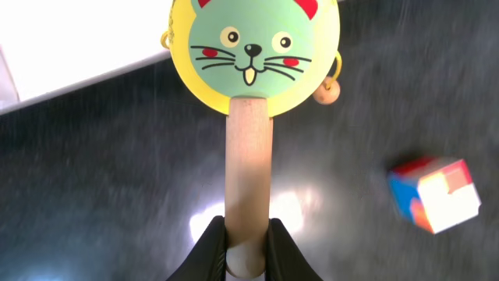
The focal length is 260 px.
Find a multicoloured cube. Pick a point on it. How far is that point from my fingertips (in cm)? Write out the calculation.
Where the fingertips would meet: pixel (248, 221), depth ≈ 9.9 cm
Multicoloured cube: pixel (436, 196), depth ≈ 24.8 cm
Forward = object depth − fingertip depth = 24.8 − 9.9 = 14.9 cm
Right of the fingertips ≈ 18.4 cm
Down from the fingertips ≈ 2.2 cm
Total distance = √(forward² + right² + down²) = √(14.9² + 18.4² + 2.2²) = 23.8 cm
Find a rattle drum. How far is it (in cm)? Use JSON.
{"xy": [256, 47], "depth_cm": 7.4}
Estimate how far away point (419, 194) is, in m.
0.249
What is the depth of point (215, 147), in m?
0.280
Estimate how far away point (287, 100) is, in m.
0.077
